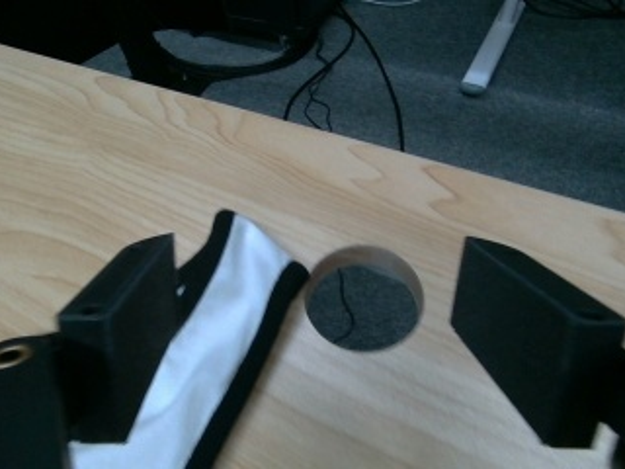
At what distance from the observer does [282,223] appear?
0.208m

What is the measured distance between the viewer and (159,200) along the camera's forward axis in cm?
22.2

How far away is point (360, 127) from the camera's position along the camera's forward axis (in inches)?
49.45

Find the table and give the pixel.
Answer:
[364, 294]

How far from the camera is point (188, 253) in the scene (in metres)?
0.202

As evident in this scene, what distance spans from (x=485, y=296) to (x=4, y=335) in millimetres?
202

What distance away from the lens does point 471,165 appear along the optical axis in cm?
114.0

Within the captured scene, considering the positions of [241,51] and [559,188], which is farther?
[241,51]

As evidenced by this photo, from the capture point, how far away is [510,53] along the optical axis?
1386 mm

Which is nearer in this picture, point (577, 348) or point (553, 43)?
point (577, 348)

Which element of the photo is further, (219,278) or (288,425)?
(219,278)

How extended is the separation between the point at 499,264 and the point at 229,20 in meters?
1.519

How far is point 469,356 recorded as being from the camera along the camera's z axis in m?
0.167

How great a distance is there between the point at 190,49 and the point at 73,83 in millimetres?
1413

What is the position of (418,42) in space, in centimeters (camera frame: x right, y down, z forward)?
(35.5, -65.0, 146.1)

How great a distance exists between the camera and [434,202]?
0.687 ft

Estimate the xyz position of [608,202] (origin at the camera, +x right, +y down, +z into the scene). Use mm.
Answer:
(685, -75, 1043)

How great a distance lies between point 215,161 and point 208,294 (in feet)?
0.292
